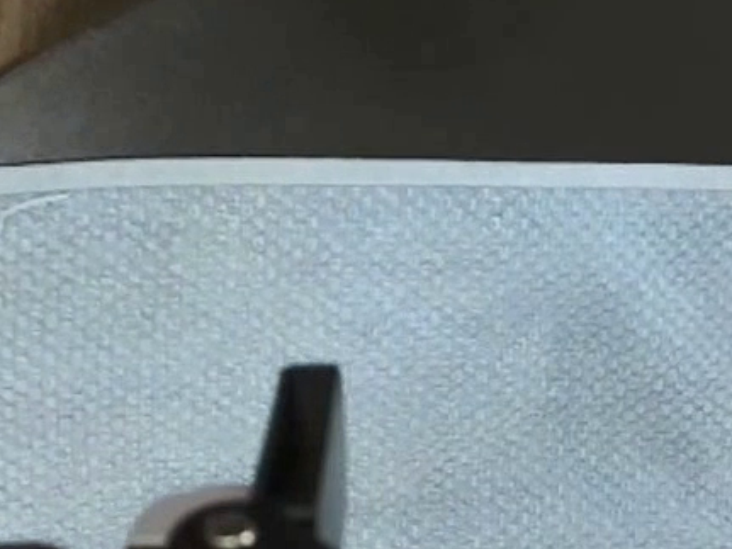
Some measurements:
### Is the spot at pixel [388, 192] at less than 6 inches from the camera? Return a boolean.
False

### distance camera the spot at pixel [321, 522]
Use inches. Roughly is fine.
About 5 inches

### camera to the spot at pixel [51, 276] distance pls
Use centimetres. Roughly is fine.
About 34 centimetres

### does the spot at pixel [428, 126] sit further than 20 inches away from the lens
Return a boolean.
False

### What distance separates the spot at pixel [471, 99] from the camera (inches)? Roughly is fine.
About 13 inches

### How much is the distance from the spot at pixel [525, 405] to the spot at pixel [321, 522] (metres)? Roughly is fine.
About 0.24 metres

